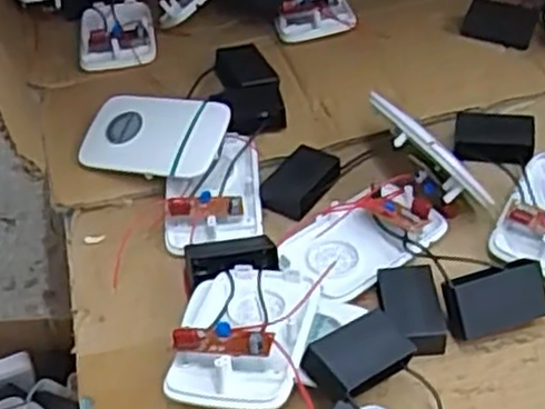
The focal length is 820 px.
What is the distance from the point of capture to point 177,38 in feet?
2.174

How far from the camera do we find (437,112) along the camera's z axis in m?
0.558

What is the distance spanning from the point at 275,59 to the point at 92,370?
291 mm

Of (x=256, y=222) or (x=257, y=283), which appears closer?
(x=257, y=283)

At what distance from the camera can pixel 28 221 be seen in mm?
1623

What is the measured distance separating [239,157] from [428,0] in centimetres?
24.3

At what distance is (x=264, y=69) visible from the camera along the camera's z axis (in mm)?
574

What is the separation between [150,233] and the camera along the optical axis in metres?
0.487

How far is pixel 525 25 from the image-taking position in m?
0.619

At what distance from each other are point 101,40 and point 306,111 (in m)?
0.171

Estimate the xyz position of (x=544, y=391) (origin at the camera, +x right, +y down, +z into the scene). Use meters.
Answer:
(0.132, 0.091, 0.395)

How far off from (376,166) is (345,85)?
105 millimetres

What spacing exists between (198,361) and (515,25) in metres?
0.392

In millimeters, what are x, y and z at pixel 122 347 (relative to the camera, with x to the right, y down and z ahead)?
(-80, 76, 430)

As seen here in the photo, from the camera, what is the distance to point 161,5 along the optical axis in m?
0.647

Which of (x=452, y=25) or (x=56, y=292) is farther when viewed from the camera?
(x=56, y=292)

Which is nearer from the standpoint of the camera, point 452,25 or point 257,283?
point 257,283

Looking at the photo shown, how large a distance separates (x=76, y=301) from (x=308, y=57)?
0.867 feet

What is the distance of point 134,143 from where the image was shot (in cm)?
51.2

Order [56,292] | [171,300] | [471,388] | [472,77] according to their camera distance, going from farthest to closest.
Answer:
[56,292]
[472,77]
[171,300]
[471,388]

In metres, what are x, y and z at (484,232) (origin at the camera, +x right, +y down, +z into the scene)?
(0.122, 0.017, 0.473)

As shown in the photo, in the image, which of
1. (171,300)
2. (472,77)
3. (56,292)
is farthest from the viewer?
(56,292)

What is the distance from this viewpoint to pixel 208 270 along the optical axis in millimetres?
436
